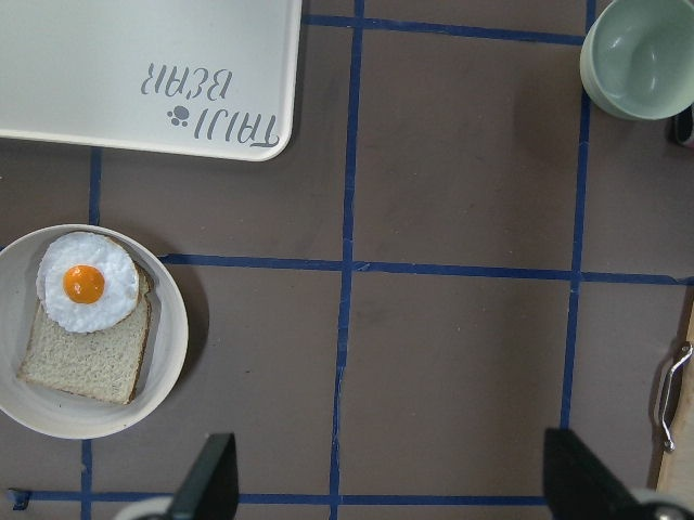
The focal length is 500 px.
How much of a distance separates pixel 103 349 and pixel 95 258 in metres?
0.086

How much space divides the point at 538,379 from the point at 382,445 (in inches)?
6.92

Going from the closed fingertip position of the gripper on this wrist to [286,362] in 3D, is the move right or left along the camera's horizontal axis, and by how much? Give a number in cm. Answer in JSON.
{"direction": "left", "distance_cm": 7.4}

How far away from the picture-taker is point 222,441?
5.48 inches

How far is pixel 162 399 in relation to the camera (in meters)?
0.468

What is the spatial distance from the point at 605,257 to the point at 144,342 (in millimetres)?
470

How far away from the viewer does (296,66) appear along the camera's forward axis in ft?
1.580

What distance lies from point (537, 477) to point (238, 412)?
1.046 feet

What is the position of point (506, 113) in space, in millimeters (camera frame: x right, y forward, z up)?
(159, 508, 148)

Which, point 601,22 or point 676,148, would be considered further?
point 676,148

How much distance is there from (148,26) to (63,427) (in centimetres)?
38.7

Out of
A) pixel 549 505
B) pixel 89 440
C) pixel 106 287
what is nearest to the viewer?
pixel 549 505

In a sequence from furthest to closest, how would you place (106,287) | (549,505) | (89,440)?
(89,440) → (106,287) → (549,505)

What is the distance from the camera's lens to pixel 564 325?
524 mm

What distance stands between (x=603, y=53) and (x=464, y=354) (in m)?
0.330

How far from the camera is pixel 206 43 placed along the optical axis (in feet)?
1.577

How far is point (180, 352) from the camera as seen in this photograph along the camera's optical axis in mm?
470

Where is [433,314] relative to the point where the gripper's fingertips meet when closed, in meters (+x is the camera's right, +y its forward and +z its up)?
(0.074, 0.353, 0.002)

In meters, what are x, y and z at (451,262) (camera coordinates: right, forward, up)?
(0.104, 0.512, -0.003)

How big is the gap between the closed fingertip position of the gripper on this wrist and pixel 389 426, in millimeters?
373

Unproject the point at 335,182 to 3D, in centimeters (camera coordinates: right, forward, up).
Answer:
(-1.4, 49.9, 7.7)

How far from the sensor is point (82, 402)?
0.487 metres

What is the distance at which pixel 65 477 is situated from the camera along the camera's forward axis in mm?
493

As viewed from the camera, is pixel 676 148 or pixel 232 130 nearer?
pixel 232 130

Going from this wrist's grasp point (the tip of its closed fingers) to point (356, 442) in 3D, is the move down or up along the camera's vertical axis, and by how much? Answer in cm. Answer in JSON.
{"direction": "down", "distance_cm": 12.8}

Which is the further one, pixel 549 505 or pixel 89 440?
pixel 89 440

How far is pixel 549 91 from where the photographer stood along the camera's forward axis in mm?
511
